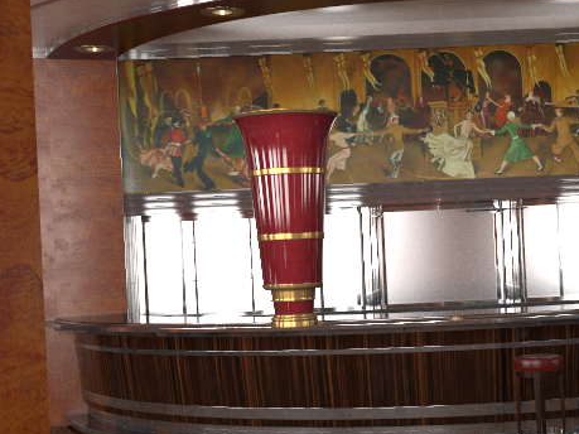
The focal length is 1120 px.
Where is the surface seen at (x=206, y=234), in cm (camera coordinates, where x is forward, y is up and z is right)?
(1145, -18, -83)

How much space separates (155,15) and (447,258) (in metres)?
3.90

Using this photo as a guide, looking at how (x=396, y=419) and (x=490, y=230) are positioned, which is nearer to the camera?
(x=396, y=419)

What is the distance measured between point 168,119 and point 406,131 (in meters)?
2.37

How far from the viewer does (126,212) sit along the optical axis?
11270 mm

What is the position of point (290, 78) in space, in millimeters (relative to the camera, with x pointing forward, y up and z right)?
(11229, 1372, 20)

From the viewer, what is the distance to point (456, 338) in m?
8.12

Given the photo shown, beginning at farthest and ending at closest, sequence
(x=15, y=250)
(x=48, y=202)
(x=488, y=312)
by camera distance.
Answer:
(x=48, y=202)
(x=488, y=312)
(x=15, y=250)

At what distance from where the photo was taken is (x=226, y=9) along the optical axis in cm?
916

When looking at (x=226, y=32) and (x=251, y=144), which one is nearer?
(x=251, y=144)

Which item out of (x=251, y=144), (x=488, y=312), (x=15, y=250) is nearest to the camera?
(x=15, y=250)

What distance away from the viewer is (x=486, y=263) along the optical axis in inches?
443

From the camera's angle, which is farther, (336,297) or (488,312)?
(336,297)

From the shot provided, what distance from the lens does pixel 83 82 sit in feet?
36.7

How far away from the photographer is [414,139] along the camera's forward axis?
36.5 feet

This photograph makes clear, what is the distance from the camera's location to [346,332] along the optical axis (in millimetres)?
8273

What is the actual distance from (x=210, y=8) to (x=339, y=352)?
2968 mm

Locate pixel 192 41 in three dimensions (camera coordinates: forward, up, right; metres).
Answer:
(11.24, 1.73, -0.95)

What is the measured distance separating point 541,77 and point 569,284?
2111mm

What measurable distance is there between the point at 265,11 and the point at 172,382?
312 cm

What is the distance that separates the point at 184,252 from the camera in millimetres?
11446

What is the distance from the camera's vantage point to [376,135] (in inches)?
439

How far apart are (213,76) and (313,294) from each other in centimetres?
754
